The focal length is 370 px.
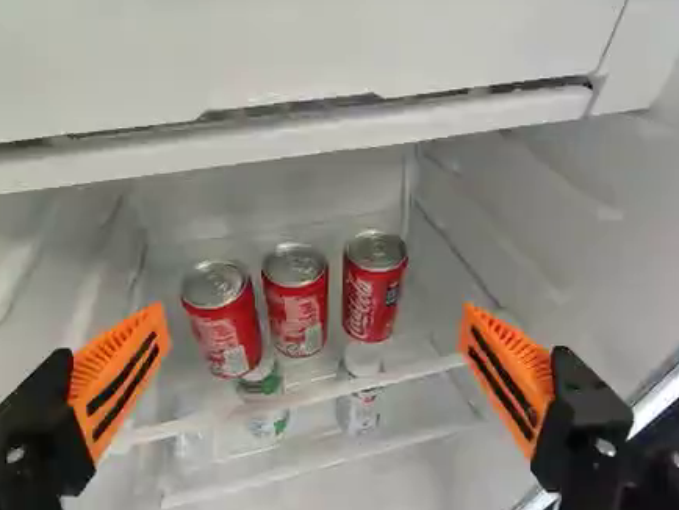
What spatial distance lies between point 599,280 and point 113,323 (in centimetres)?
41.5

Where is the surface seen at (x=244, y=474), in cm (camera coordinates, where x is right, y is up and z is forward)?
(-11.6, -26.6, 46.1)

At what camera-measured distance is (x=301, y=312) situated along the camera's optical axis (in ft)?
1.049

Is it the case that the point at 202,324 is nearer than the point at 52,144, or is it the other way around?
the point at 52,144

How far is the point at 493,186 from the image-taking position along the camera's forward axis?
1.249 ft

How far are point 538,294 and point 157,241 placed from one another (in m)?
0.451

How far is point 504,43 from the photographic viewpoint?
0.173 metres

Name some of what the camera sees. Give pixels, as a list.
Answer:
- clear shelf [424, 368]

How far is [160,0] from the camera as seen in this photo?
4.81 inches

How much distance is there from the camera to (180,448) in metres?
0.451

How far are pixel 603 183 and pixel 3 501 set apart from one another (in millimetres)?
340

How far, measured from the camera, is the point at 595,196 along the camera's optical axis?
27.7cm

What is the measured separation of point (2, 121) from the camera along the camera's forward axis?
132mm

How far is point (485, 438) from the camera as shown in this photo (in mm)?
494

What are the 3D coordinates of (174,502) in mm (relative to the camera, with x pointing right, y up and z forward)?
(-188, -281, 426)

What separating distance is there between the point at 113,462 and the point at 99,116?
0.320 meters

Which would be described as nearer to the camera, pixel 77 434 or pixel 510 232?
pixel 77 434
